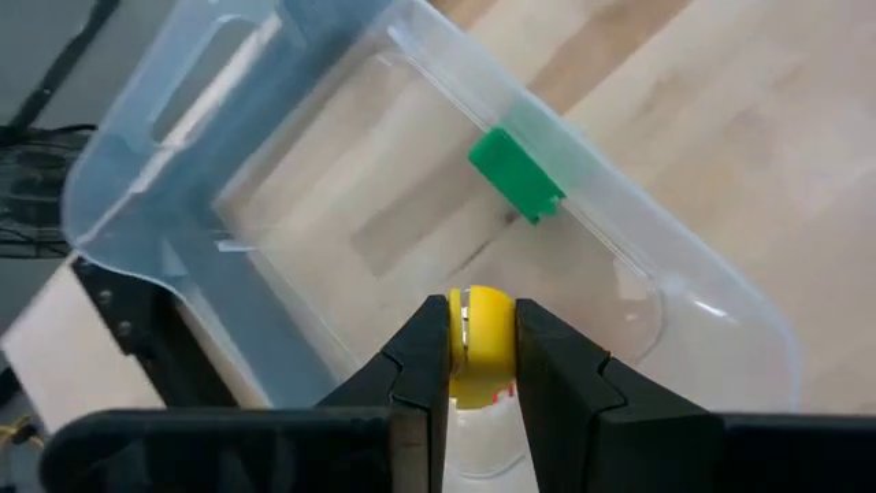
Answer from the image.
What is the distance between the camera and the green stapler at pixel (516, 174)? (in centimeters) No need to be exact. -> Roughly 16 cm
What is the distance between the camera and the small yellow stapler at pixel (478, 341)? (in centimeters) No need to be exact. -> Roughly 9 cm
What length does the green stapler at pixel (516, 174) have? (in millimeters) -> Roughly 38 mm
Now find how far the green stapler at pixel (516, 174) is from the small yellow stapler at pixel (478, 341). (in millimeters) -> Roughly 89 mm
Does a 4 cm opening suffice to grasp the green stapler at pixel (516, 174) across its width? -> Yes
